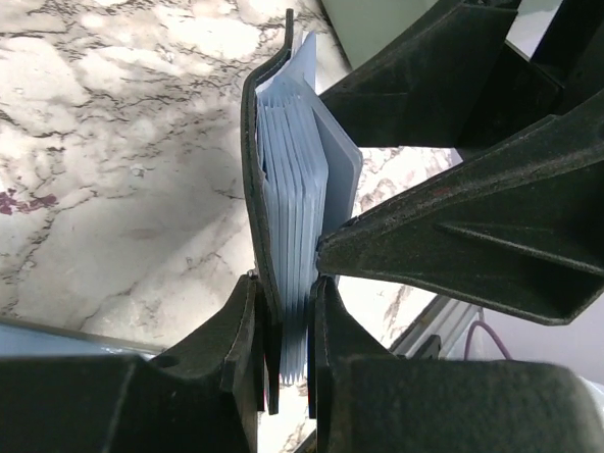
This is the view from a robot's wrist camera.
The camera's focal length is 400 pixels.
viewer distance to the point at x=480, y=333 (mm): 688
est. distance the point at x=163, y=281 to the card holder seen at x=253, y=190 (mm): 139
Distance (the point at x=232, y=236, the point at x=171, y=20) (mm): 128
